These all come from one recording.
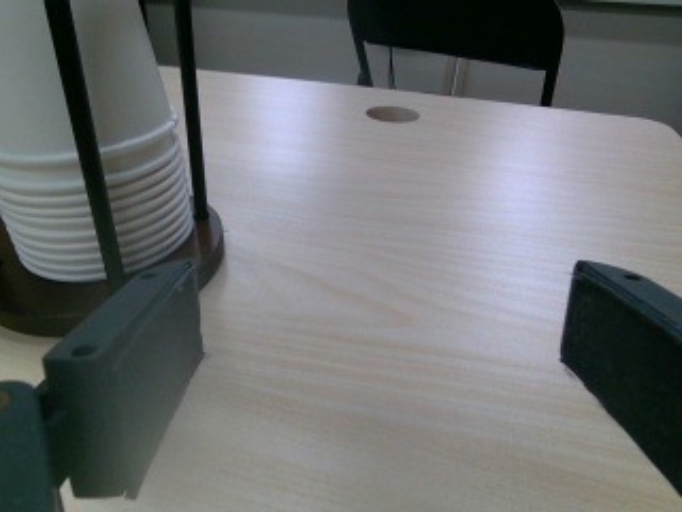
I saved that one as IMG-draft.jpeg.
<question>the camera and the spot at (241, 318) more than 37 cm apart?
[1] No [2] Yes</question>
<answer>1</answer>
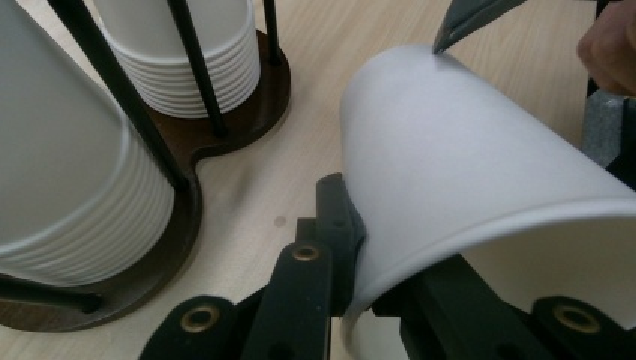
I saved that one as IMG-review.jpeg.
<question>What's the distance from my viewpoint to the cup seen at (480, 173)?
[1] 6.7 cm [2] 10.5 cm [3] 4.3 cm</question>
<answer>1</answer>
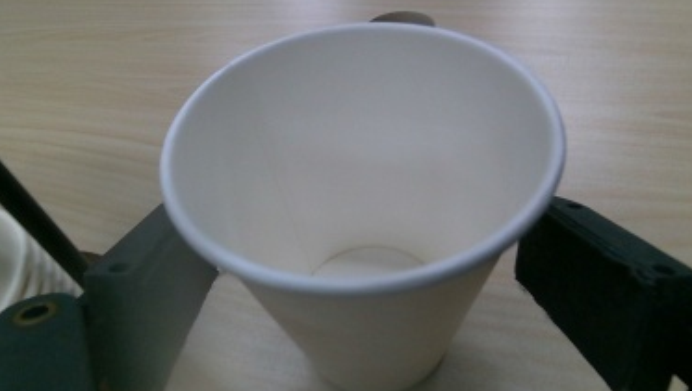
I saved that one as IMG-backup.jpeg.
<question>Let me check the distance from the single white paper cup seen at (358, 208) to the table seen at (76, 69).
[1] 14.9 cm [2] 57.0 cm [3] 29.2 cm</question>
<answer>3</answer>
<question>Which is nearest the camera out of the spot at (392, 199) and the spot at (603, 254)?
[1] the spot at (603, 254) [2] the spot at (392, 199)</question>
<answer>1</answer>
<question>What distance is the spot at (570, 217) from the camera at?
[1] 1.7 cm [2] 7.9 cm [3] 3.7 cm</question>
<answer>2</answer>
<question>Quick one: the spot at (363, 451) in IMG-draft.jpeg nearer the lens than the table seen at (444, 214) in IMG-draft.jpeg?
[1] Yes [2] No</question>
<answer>1</answer>
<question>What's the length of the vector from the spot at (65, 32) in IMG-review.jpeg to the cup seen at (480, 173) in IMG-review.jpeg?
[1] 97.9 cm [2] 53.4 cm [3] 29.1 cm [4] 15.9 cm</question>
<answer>3</answer>
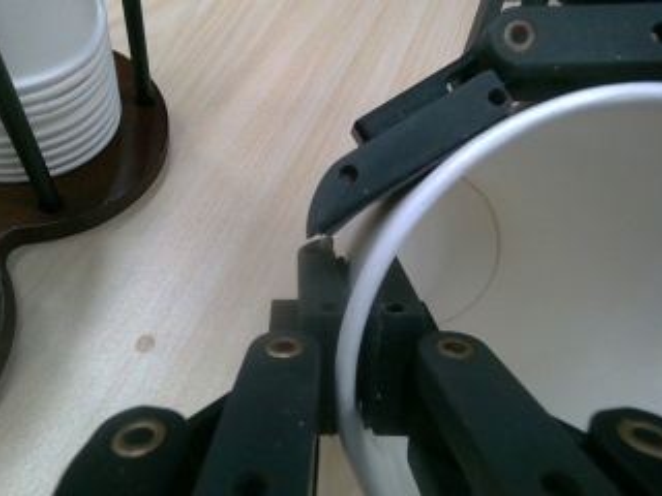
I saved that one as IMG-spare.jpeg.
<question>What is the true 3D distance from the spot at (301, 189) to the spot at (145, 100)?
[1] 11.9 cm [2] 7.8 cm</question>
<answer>2</answer>
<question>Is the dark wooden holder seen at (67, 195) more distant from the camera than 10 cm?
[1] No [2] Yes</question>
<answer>2</answer>
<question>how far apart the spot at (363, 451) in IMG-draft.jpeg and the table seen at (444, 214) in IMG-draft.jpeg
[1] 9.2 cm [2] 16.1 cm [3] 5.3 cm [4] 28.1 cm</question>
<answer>2</answer>
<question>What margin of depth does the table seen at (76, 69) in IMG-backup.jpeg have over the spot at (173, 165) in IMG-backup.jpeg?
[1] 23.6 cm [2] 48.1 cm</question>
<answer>1</answer>
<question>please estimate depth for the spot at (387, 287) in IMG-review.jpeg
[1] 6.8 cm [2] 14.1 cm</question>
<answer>1</answer>
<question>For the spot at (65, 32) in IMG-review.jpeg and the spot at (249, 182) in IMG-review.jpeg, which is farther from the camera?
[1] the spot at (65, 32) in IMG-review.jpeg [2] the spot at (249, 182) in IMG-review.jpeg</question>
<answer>1</answer>
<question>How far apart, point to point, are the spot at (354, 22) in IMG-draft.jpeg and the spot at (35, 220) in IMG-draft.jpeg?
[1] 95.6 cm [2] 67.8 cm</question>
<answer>1</answer>
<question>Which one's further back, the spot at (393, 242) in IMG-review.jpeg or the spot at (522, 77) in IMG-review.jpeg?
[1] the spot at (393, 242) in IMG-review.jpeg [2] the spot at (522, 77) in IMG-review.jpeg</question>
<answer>2</answer>
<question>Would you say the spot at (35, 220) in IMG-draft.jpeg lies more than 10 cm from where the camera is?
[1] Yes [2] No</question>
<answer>1</answer>
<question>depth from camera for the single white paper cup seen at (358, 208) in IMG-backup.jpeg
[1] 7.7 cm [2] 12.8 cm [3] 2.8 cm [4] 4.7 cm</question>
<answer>2</answer>
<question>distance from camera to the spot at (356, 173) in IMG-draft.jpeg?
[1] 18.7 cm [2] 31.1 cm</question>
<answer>2</answer>
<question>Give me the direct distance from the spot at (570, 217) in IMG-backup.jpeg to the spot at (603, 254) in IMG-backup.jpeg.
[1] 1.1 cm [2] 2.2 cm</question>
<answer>1</answer>
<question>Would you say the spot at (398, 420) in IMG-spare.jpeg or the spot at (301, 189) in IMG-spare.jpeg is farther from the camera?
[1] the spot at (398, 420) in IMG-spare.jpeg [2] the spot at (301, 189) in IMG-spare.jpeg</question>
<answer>2</answer>
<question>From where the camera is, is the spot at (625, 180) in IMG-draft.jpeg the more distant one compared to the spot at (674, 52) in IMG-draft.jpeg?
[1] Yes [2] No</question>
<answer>2</answer>
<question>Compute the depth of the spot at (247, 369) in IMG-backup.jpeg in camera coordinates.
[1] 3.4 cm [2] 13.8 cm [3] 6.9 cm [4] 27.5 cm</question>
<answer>2</answer>
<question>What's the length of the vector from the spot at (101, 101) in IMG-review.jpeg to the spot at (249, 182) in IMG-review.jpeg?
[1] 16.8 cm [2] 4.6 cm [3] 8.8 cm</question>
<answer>3</answer>
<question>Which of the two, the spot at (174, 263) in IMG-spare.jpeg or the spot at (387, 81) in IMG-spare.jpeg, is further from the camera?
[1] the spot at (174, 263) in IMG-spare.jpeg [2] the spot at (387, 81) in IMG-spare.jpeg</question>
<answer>2</answer>
